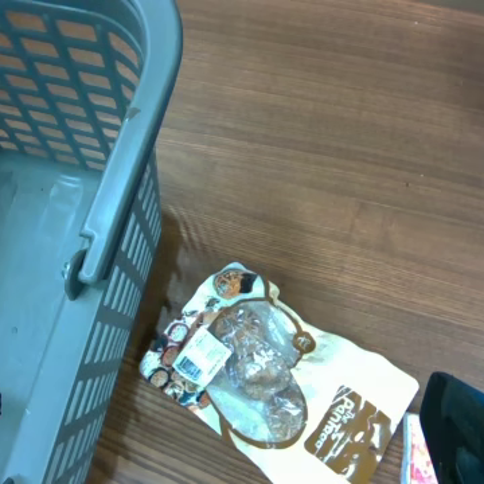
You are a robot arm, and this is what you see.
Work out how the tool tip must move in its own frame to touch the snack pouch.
right by 8.9 centimetres; down by 23.2 centimetres; forward by 22.7 centimetres

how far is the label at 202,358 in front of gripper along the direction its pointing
25.6 centimetres

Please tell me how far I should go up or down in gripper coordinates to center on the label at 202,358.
down by 21.1 centimetres

